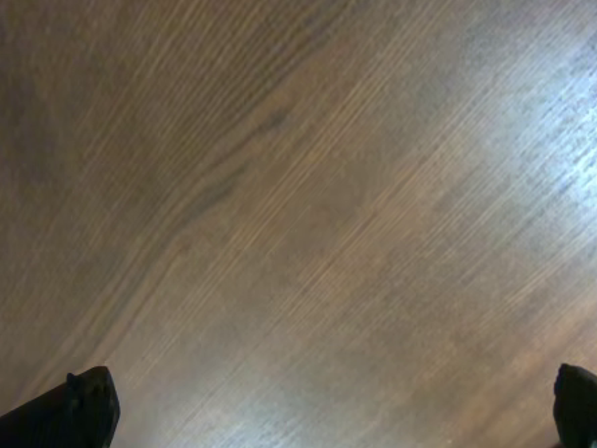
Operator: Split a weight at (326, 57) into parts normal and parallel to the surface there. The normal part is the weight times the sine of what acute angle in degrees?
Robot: 90 deg.
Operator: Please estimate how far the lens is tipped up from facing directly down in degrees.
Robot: 21 deg.
